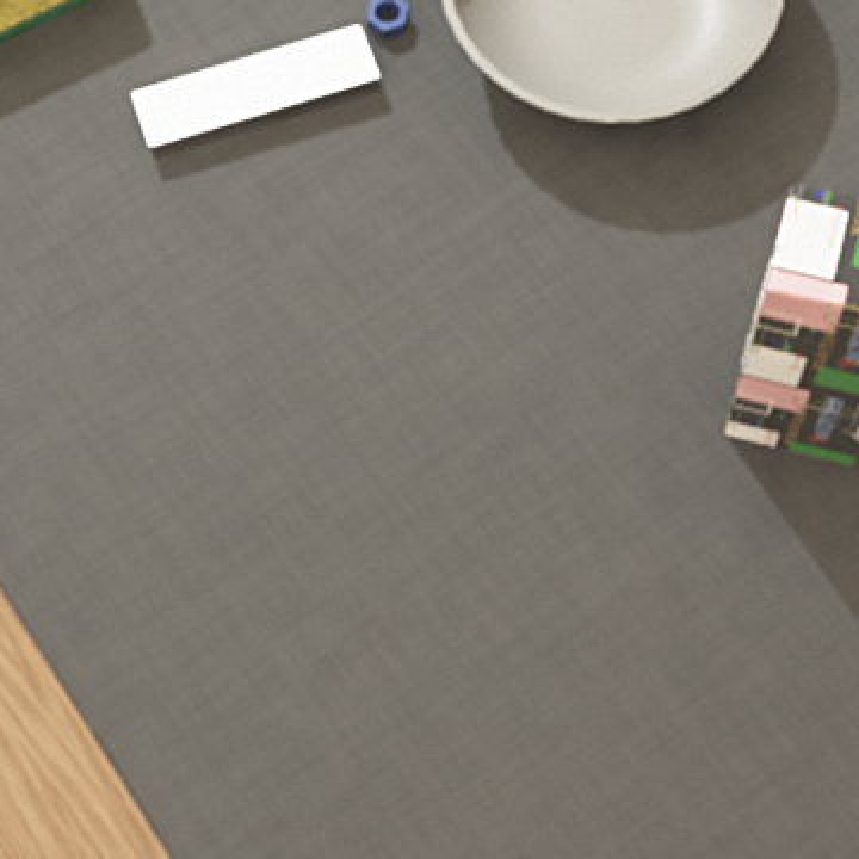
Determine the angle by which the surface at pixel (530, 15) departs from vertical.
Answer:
about 88 degrees
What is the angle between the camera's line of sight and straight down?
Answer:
about 22 degrees
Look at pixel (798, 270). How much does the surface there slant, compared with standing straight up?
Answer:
about 90 degrees
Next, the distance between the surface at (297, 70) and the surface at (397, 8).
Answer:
about 4.3 centimeters
